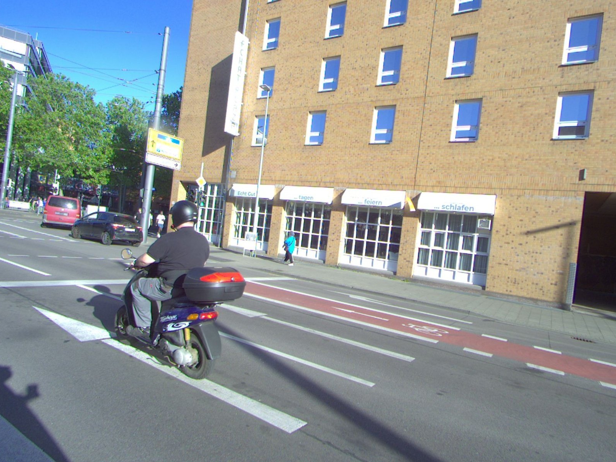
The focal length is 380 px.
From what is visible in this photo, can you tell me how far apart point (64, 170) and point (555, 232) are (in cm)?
6448

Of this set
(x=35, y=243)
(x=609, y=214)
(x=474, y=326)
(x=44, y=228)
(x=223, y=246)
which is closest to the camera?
(x=223, y=246)

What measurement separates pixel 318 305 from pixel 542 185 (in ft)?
35.6

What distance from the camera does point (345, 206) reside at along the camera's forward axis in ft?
63.0

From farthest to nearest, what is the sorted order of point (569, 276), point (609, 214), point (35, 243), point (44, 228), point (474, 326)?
point (44, 228)
point (609, 214)
point (35, 243)
point (569, 276)
point (474, 326)

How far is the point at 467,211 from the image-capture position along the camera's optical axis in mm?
15520

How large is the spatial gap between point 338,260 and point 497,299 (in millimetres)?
7620

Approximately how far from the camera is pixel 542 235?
46.8 feet

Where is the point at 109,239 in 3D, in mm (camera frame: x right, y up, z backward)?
(-9071, -385, -17827)

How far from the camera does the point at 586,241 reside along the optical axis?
26620 millimetres

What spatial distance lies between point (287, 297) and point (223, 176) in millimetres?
15918

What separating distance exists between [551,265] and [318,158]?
38.6ft

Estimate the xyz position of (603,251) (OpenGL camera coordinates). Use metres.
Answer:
(20.99, -1.38, -26.14)

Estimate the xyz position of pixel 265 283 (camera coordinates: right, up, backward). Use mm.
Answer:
(-1336, -1603, -12097)

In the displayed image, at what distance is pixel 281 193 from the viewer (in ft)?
68.6

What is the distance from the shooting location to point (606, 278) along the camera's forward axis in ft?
77.7

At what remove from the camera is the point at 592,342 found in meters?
9.33

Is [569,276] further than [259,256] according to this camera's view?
No

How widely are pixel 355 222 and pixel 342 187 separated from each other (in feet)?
10.6

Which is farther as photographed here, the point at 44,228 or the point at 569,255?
the point at 44,228

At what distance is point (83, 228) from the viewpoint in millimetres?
18999

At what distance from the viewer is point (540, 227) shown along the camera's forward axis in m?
14.3

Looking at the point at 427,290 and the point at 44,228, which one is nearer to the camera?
the point at 427,290
